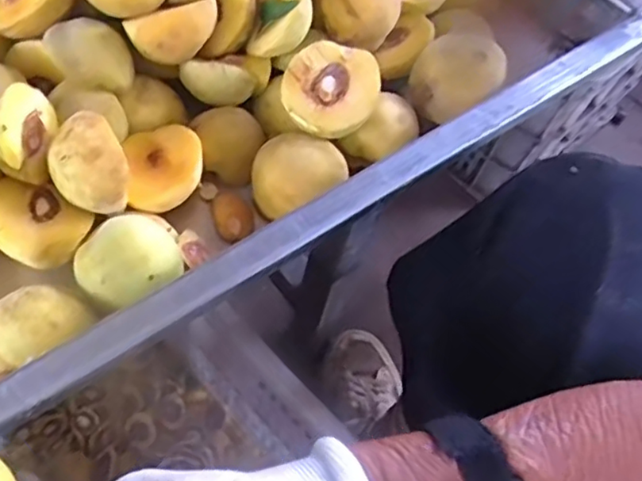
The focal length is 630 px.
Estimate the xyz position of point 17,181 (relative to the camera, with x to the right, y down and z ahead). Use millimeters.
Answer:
(-188, -37, 374)

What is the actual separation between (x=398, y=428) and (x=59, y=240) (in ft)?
1.10

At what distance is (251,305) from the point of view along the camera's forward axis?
79.8cm

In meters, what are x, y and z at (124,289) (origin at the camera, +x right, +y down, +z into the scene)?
(-0.112, 0.028, 0.347)

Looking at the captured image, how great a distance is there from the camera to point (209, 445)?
646mm

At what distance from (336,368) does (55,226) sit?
45.1cm

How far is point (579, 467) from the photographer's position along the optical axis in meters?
0.28

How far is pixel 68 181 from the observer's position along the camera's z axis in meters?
0.35

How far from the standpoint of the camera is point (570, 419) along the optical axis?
0.948ft

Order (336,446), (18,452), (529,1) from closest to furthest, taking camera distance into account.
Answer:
(336,446) → (529,1) → (18,452)

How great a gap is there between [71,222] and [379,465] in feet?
0.78

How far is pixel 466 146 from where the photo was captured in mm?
424

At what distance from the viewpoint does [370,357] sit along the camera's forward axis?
2.521 ft

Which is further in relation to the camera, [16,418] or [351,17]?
[351,17]

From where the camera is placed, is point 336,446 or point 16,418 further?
point 16,418

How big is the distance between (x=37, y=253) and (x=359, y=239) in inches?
11.23

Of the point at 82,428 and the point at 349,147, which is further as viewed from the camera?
the point at 82,428

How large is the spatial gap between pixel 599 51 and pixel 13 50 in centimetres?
41.3

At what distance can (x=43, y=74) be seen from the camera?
416 mm

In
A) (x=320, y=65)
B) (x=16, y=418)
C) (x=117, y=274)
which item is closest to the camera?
(x=16, y=418)

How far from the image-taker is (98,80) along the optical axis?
39.7 centimetres

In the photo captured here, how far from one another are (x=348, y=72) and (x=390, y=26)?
69 millimetres

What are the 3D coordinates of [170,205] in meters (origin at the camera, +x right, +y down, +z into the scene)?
(-0.096, -0.022, 0.394)
